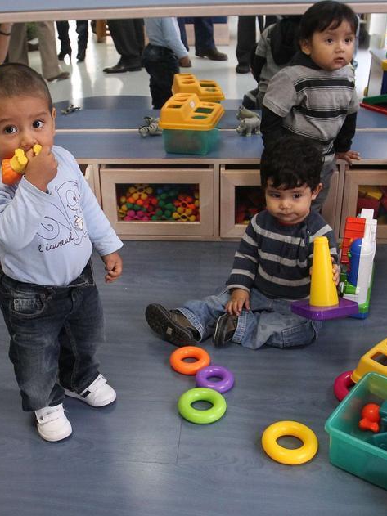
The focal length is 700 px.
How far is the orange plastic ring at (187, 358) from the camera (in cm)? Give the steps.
Opposite edges: (168, 360), (210, 360)
Physical size: about 10.9 cm
Apparent size = 210 - 168 = 42 px
Depth = focal length * physical size / apparent size = 700 * 10.9 / 42 = 181.7 cm
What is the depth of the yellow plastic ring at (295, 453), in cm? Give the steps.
Opposite edges: (260, 442), (318, 442)
Physical size: about 12.4 cm
Apparent size = 318 - 260 = 58 px
Depth = focal length * physical size / apparent size = 700 * 12.4 / 58 = 149.7 cm
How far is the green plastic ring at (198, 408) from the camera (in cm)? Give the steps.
Opposite edges: (177, 406), (227, 406)
Physical size: about 11.7 cm
Apparent size = 227 - 177 = 50 px
Depth = focal length * physical size / apparent size = 700 * 11.7 / 50 = 163.8 cm
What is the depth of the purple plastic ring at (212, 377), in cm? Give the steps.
Opposite edges: (196, 373), (234, 384)
Physical size: about 9.7 cm
Apparent size = sqrt((234 - 196)^2 + (384 - 373)^2) = 40 px
Depth = focal length * physical size / apparent size = 700 * 9.7 / 40 = 169.7 cm
